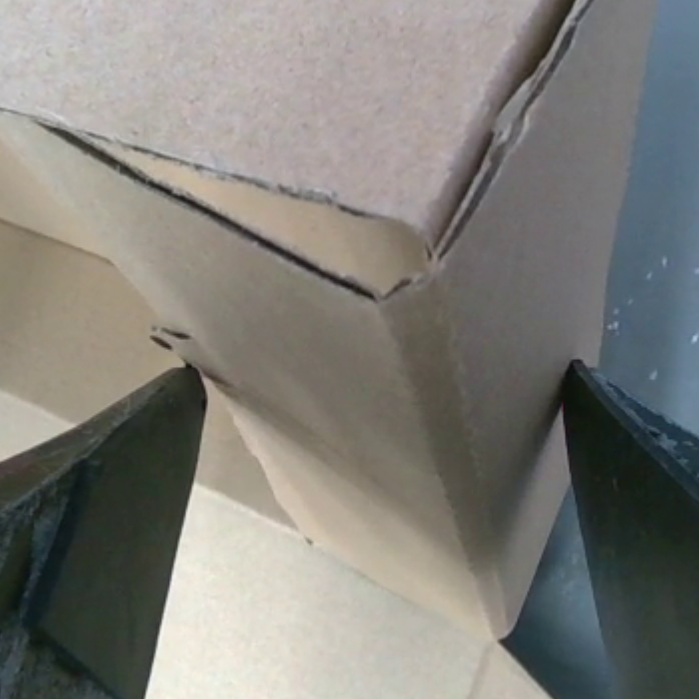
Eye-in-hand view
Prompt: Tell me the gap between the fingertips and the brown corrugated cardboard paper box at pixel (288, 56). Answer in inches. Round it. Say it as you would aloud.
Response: three inches

